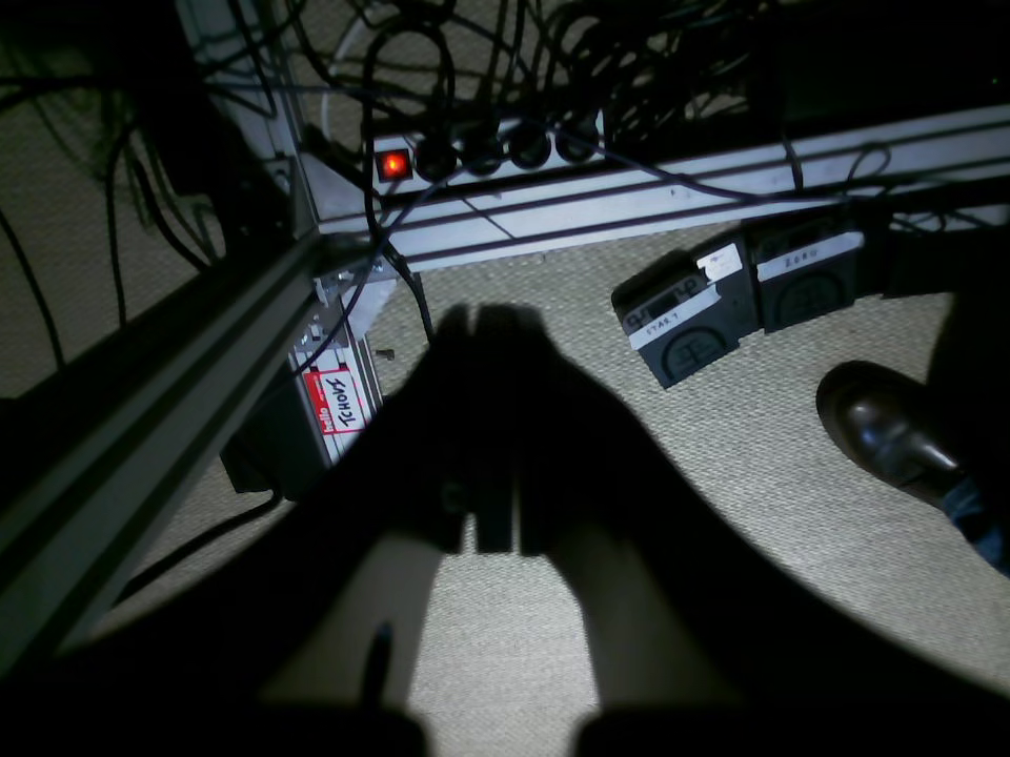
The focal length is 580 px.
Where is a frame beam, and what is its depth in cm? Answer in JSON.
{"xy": [96, 421], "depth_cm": 23.3}
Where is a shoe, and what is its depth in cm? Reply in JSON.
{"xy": [884, 426], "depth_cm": 63.6}
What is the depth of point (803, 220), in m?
0.548
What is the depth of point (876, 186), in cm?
51.8
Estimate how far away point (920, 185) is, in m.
0.522
